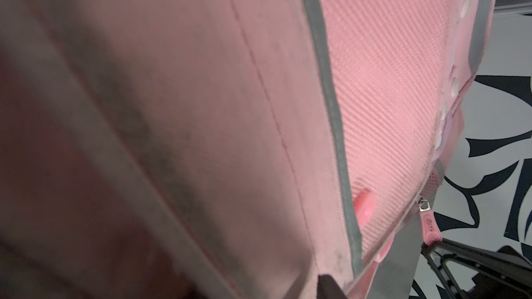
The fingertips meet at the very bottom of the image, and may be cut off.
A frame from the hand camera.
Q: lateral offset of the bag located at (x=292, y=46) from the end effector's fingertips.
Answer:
right by 0.8 cm
